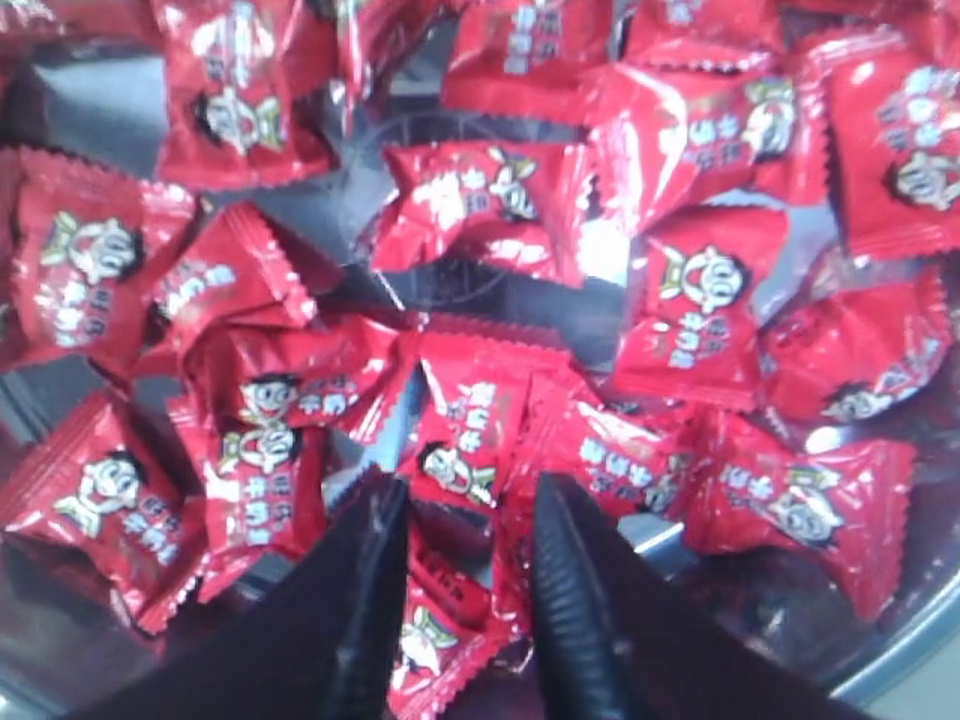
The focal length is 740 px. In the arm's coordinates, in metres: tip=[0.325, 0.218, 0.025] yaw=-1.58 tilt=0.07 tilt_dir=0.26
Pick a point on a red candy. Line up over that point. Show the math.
Red candy: pixel (687, 348)
Spot straight below the gripper: (475, 458)
Offset right in the image ~ 0.040 m
Offset up in the image ~ 0.021 m
Image right, in the arm's axes = (cos(yaw), sin(yaw)) = (cos(-1.58), sin(-1.58)) = (-0.009, -1.000)
Image up, in the arm's axes = (-sin(yaw), cos(yaw)) = (1.000, -0.009)
Move = offset right * image right + offset up * image up = 0.040 * (-0.009, -1.000) + 0.021 * (1.000, -0.009) = (0.021, -0.040) m
Goal = tip + move = (0.325, 0.218) + (0.021, -0.040) = (0.346, 0.178) m
Length of the move = sqrt(0.021**2 + (-0.040)**2) = 0.045 m
Lined up before the move (within 0.02 m)? 0.045 >= 0.02, so no
